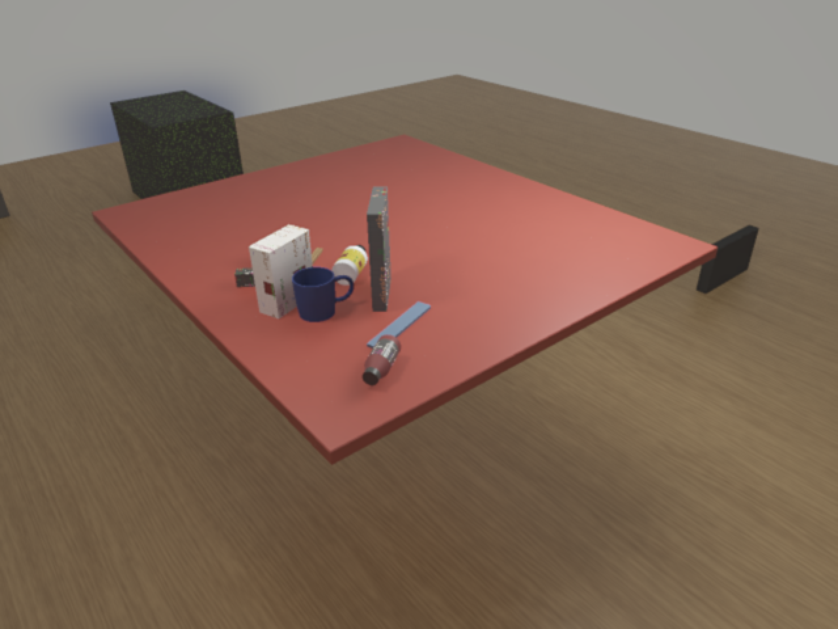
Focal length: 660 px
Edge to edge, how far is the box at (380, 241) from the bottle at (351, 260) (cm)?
3.5

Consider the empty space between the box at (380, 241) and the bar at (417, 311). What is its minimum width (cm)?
3.9

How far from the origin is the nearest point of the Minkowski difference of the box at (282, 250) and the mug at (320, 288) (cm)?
1.0

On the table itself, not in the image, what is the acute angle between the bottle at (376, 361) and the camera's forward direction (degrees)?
17

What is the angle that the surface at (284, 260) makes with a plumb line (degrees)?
0

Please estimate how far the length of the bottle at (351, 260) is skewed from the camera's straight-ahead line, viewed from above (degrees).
14

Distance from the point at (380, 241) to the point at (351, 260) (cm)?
18.6

